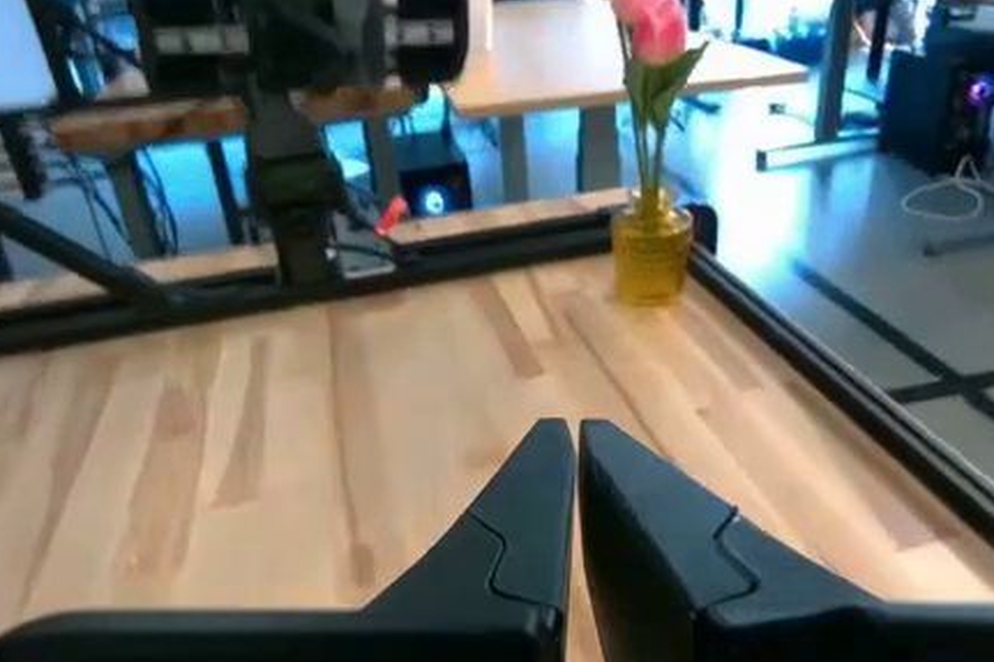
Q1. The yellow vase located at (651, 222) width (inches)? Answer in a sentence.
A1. A grasp on the yellow vase located at (651, 222) requires a jaw opening of about 2.7 inches.

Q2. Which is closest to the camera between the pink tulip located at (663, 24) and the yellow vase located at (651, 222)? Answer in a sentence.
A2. Of the two, the pink tulip located at (663, 24) and the yellow vase located at (651, 222), the one nearest the camera is the pink tulip.

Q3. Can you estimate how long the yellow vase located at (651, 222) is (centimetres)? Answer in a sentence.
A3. Based on the photo, the length of the yellow vase located at (651, 222) is estimated at 10.3 centimetres.

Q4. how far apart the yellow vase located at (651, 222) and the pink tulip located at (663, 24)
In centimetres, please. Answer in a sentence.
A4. The yellow vase located at (651, 222) and the pink tulip located at (663, 24) are 23.7 centimetres apart.

